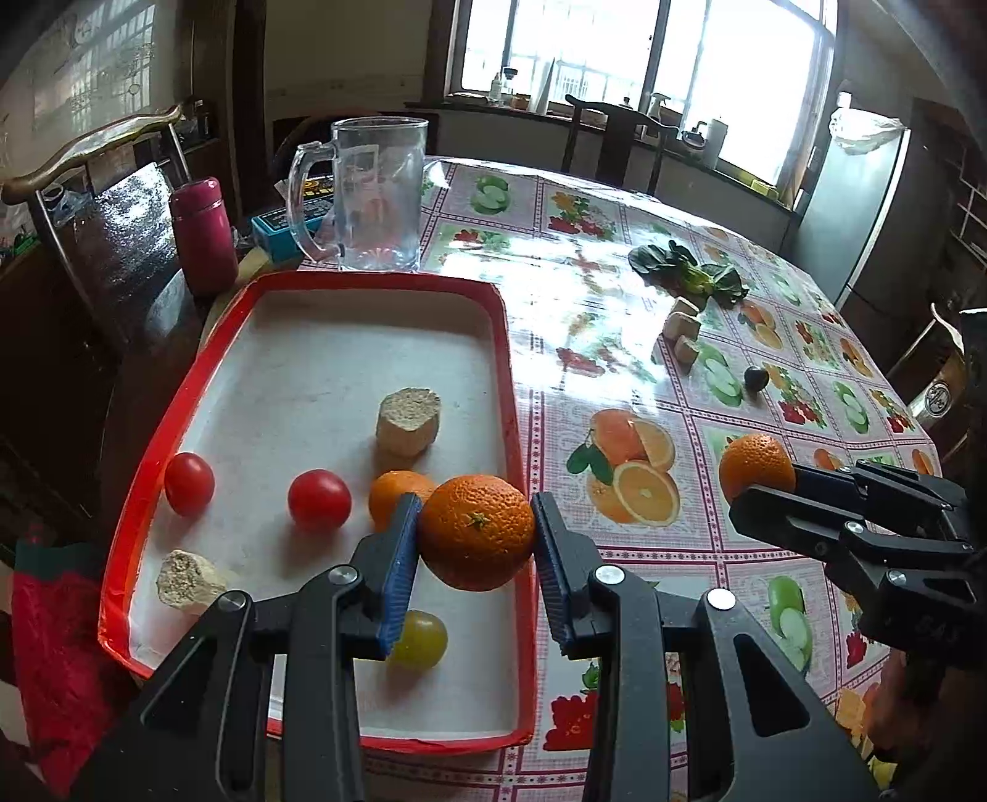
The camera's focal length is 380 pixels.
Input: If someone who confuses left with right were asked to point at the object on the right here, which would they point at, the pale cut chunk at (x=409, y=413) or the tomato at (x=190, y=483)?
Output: The tomato.
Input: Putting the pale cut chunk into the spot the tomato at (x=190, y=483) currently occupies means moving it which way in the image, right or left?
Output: Left.
